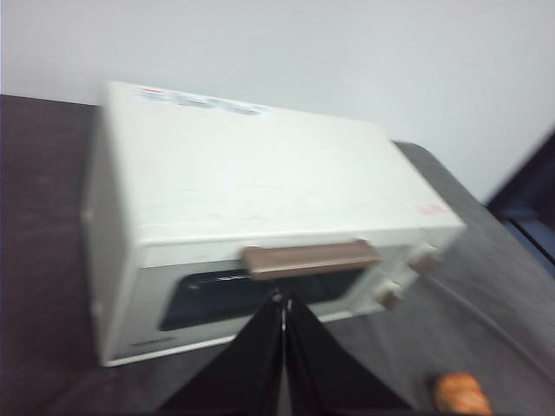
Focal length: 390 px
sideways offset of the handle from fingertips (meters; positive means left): -0.022
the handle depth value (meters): 0.327
